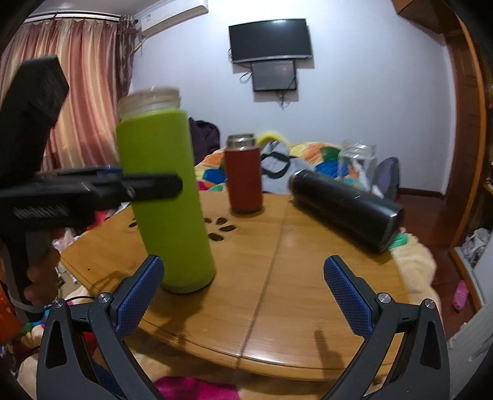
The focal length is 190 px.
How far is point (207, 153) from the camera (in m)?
1.049
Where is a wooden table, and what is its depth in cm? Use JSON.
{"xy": [292, 270], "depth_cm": 19.3}
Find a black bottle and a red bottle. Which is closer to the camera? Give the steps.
Black bottle: pixel (344, 206), depth ≈ 22.8 cm
Red bottle: pixel (243, 175), depth ≈ 29.9 cm
Compare the depths: 22.8 < 29.9
Closer: black bottle
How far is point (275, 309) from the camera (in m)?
0.150
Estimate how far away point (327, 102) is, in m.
1.447
